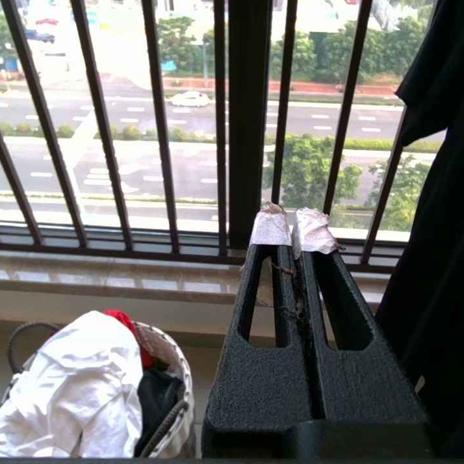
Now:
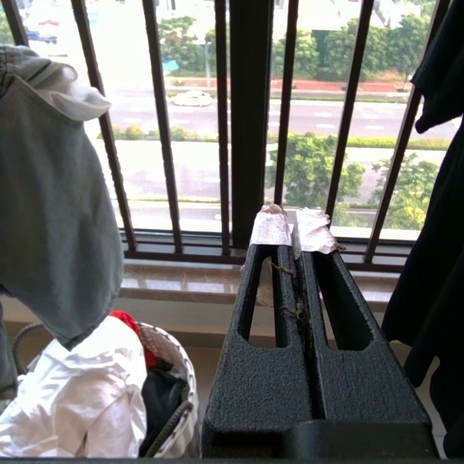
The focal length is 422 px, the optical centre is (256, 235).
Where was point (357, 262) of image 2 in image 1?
[353, 263]
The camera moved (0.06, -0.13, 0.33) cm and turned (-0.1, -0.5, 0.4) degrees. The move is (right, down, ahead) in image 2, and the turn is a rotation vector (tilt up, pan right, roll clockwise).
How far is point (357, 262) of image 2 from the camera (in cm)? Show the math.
In image 1: (353, 263)
Lens distortion: small
Corrected for the turn = (353, 263) rotated by (0.1, 0.5, -0.4) degrees = (357, 262)
Parallax in x = 357 − 357 = 0 px, too small to triangulate
Depth by eye ≈ 118.3 cm
